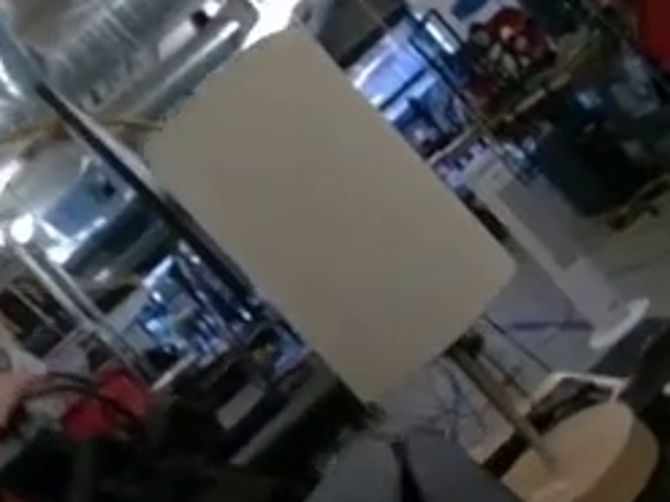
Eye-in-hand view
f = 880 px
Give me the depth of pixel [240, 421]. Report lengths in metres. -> approximately 1.180 m
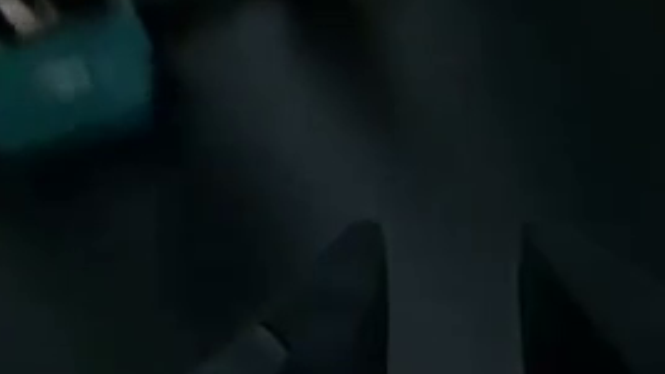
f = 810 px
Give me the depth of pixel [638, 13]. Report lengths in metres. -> approximately 0.499 m
